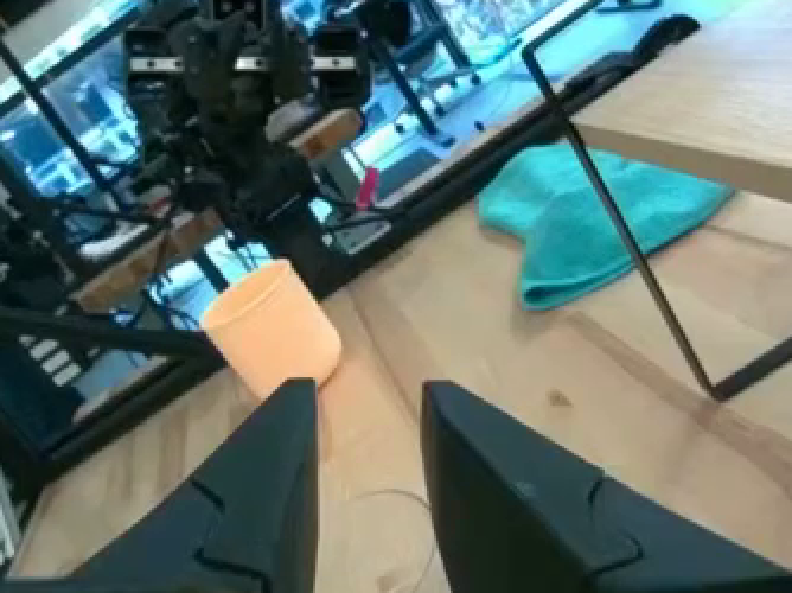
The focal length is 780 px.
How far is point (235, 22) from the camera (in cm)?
58.0
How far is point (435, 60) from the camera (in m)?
4.089
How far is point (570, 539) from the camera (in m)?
0.065
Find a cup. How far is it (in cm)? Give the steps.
Pixel: (266, 326)
Opposite edges: (230, 367), (319, 304)
Size in pixels = sqrt((319 - 230)^2 + (367 - 304)^2) = 109 px
Physical size: about 8.4 cm
Distance from the camera = focal length * physical size / size in pixels = 780 * 8.4 / 109 = 60.1 cm
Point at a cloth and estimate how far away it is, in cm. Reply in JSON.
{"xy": [653, 188], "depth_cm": 51.2}
